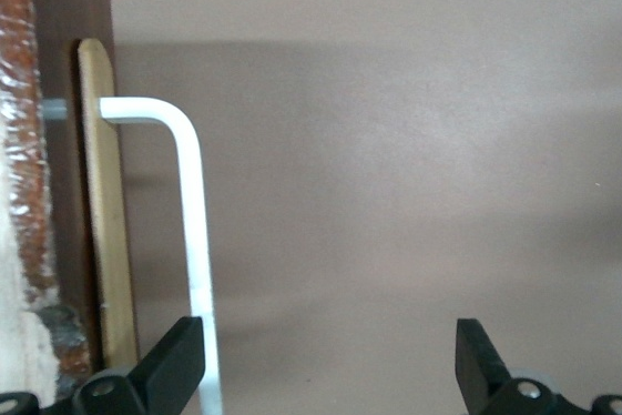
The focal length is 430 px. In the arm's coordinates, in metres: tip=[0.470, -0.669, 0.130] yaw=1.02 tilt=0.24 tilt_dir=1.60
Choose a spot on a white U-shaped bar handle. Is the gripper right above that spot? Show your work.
White U-shaped bar handle: pixel (119, 110)
Going straight down, the gripper lands at: (304, 283)
Gap right in the picture ≈ -0.073 m
Gap up in the picture ≈ 0.088 m
Picture right, in the arm's axes = (cos(yaw), sin(yaw)) = (cos(1.02), sin(1.02)) = (0.523, 0.852)
Picture up, in the arm's axes = (-sin(yaw), cos(yaw)) = (-0.852, 0.523)
Move = gap right * picture right + gap up * picture up = -0.073 * (0.523, 0.852) + 0.088 * (-0.852, 0.523) = (-0.113, -0.016) m
Goal = tip + move = (0.470, -0.669) + (-0.113, -0.016) = (0.357, -0.685) m
Distance to move = sqrt((-0.113)^2 + (-0.016)^2) = 0.114 m
Lined up (within 0.02 m)? 0.114 >= 0.02, so no
